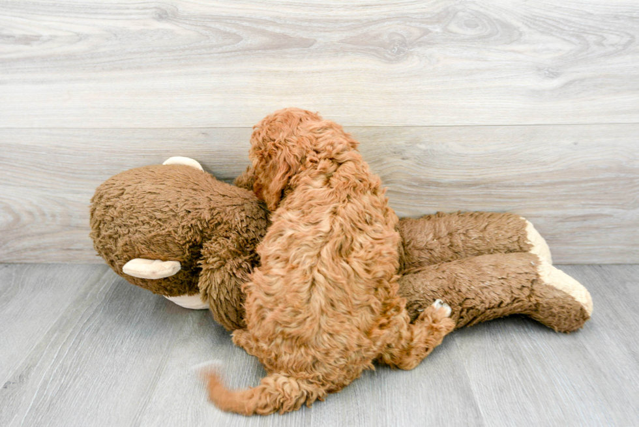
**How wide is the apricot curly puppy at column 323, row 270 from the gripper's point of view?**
Approx. 7.9 inches

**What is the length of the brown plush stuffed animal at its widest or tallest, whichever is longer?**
Approx. 23.0 inches

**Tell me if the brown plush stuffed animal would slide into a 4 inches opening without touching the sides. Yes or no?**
No

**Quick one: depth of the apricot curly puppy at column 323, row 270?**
Approx. 20.3 inches

